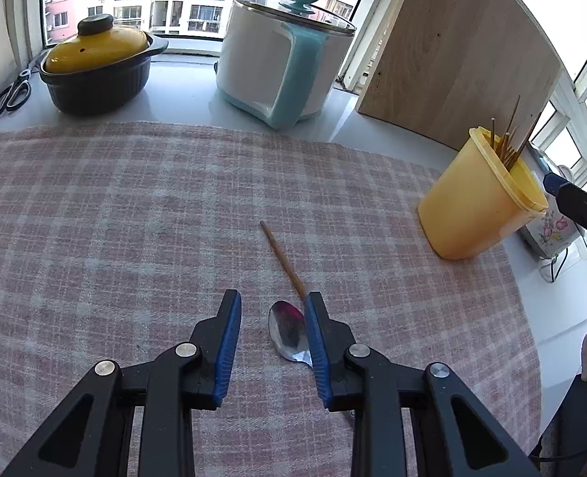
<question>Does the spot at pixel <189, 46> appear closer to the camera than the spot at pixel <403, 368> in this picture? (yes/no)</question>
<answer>no</answer>
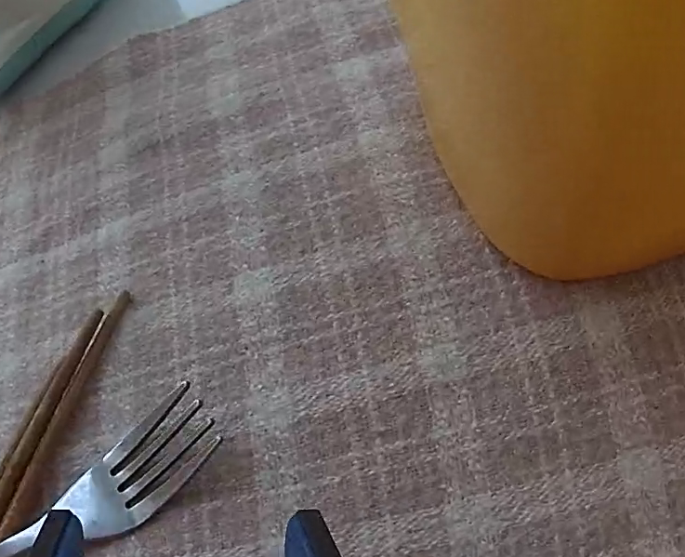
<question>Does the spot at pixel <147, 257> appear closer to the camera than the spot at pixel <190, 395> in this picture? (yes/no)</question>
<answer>no</answer>
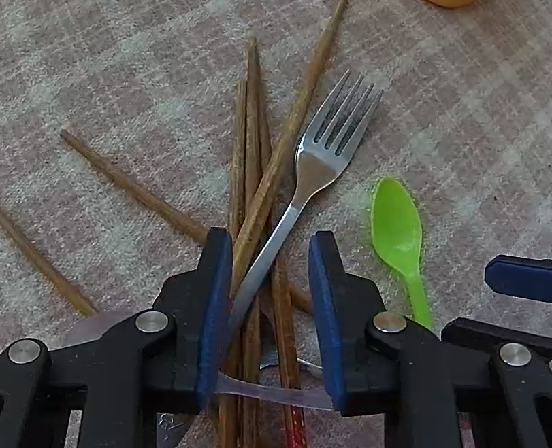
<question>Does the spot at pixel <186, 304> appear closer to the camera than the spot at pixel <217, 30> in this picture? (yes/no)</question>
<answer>yes</answer>
